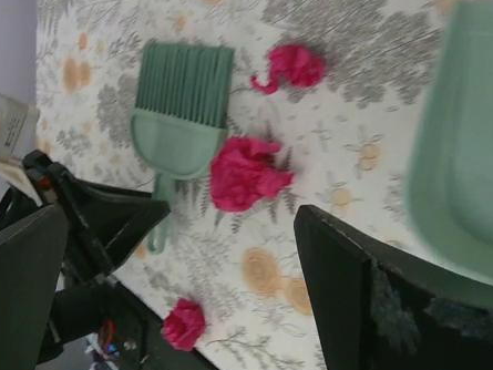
Would a 9 cm advance of the TCP along its approach vector fall short of the thin green brush handle?
Yes.
Right or left: which way to slide the gripper toward the thin green brush handle?
Left.
